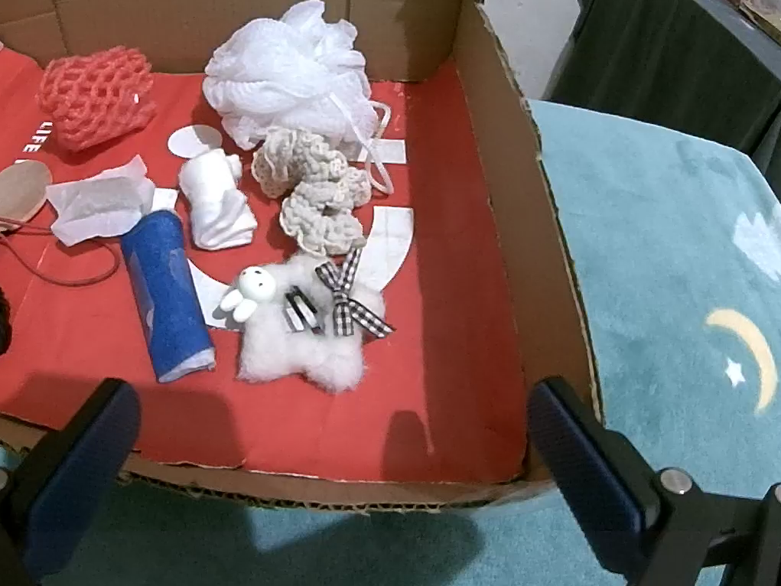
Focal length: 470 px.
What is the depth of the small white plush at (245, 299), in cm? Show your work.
Actual size ≈ 2.2 cm
Opposite edges: (231, 316), (268, 272)
Size in the image = √((268 - 231)² + (316 - 272)²) = 57 px
Distance = focal length · actual size / size in the image = 470 · 2.2 / 57 = 18.1 cm
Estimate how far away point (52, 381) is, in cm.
16.1
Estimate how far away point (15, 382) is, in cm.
15.8
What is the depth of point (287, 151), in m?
0.20
